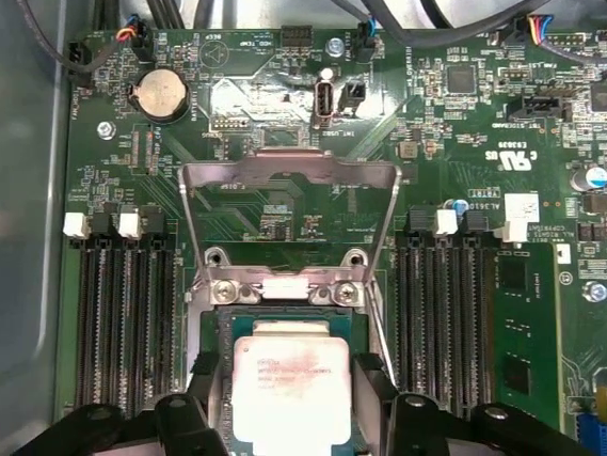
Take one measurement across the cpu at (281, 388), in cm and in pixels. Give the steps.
Physical size ≈ 4.3 cm
Edge pixels: (232, 388), (351, 388)
Size in the image = 351 - 232 = 119 px
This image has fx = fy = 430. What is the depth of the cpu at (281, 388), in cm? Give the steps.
Distance from the camera = focal length · physical size / size in the image = 430 · 4.3 / 119 = 15.5 cm
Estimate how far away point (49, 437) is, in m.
0.09
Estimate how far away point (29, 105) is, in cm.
15.2
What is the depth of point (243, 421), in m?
0.15
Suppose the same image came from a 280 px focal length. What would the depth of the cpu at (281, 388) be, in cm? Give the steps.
Distance from the camera = focal length · physical size / size in the image = 280 · 4.3 / 119 = 10.1 cm
